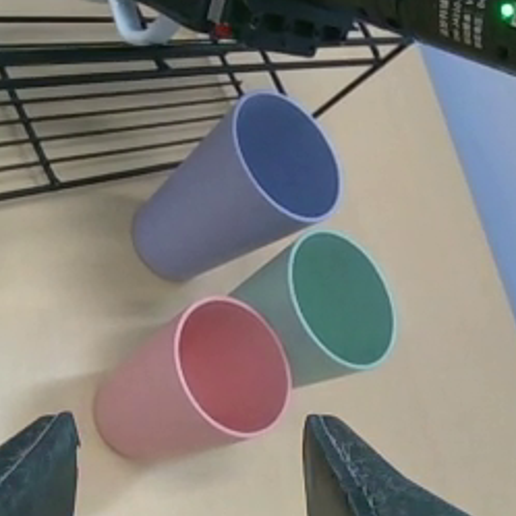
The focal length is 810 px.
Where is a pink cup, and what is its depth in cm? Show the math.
Pixel: (208, 382)
Edges: (95, 402), (284, 355)
Apparent span = √((284 − 95)² + (402 − 355)²) = 195 px
Physical span ≈ 11.4 cm
Distance = focal length × physical span ÷ apparent span = 810 × 11.4 ÷ 195 = 47.4 cm
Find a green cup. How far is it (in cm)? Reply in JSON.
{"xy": [324, 297], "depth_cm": 51.4}
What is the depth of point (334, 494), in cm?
10.8
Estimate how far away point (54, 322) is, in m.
0.488
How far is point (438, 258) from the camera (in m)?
0.781
